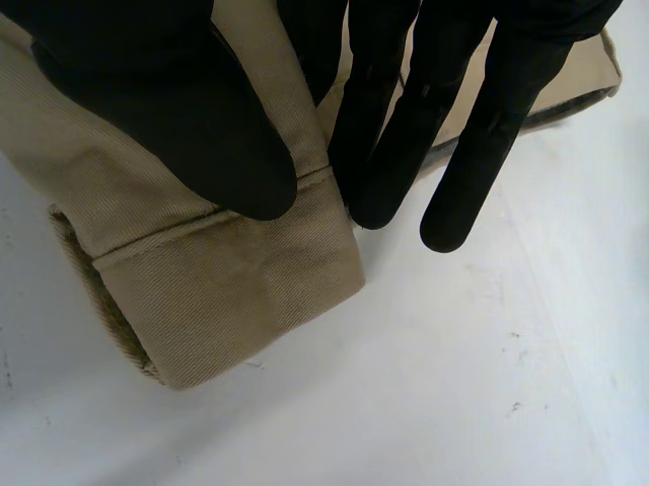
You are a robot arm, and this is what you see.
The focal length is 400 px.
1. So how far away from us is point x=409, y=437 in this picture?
About 6.2 in.
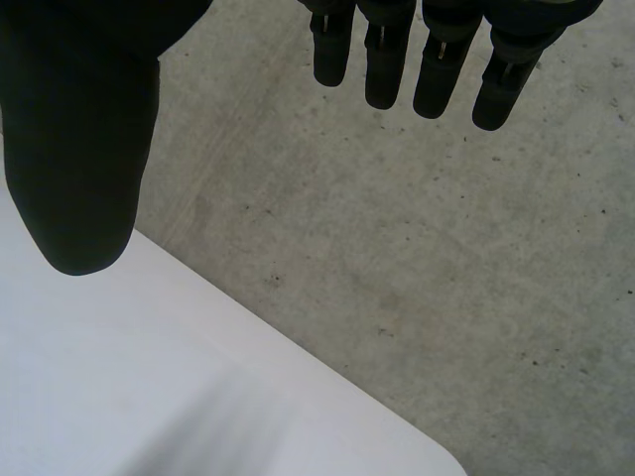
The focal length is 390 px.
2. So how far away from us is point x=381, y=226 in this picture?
About 25.7 in.
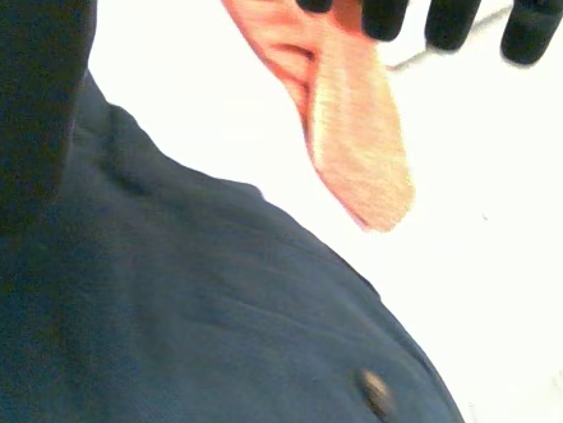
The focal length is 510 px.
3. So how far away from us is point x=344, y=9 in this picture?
About 19.3 in.
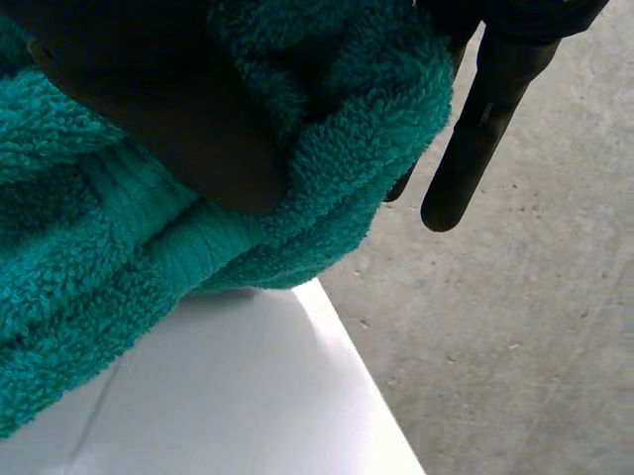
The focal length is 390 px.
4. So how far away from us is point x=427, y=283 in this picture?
About 22.2 in.
